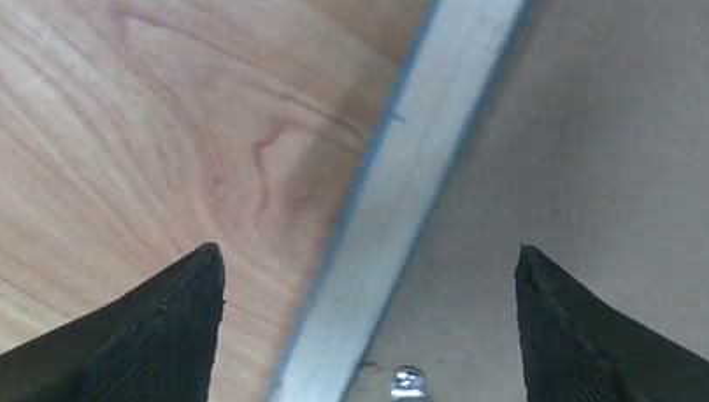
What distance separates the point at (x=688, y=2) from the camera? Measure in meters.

Depth: 0.153 m.

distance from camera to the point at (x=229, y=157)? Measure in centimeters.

17.5 cm or so.

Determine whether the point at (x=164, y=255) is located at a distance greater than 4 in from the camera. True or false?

True.

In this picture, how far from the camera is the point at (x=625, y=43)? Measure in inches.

It's about 6.2 in away.

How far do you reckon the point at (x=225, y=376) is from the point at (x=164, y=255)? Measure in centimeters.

~3.7 cm

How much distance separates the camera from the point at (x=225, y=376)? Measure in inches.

I'd estimate 7.9 in.

